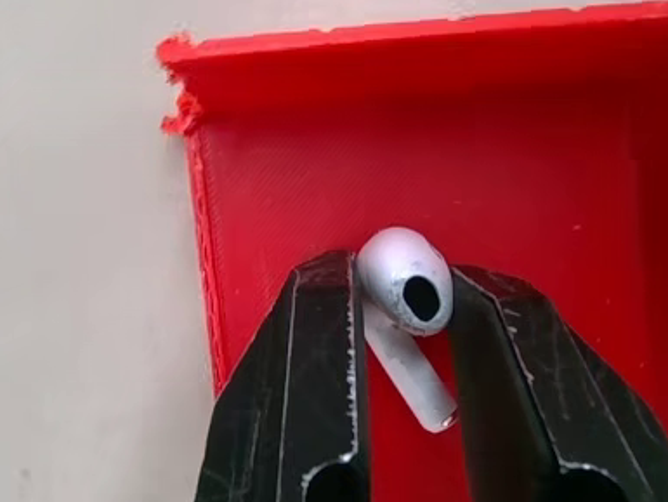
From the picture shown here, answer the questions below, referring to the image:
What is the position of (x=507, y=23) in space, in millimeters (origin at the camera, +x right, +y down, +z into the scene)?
(20, -26, 78)

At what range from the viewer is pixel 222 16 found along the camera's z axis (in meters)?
0.108

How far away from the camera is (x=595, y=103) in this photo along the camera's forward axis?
4.27 inches

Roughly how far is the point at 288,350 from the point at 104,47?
0.063m

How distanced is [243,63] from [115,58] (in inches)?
1.29

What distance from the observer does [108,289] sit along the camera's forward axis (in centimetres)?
10.9

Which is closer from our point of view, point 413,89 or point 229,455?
point 229,455

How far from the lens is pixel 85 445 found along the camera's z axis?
0.361 ft

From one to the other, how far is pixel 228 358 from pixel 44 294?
3.1cm

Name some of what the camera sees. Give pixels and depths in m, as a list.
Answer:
- earbud (405, 290): 0.090 m

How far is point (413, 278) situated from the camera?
0.090 meters

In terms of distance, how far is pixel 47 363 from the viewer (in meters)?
0.110

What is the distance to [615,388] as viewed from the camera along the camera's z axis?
0.228 feet

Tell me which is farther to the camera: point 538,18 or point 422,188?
point 422,188

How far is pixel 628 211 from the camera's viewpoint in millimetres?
108

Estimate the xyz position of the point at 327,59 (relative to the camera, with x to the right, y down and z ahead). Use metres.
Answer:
(-0.001, -0.024, 0.086)

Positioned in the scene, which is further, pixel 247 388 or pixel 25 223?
pixel 25 223

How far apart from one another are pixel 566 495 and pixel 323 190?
0.060 m
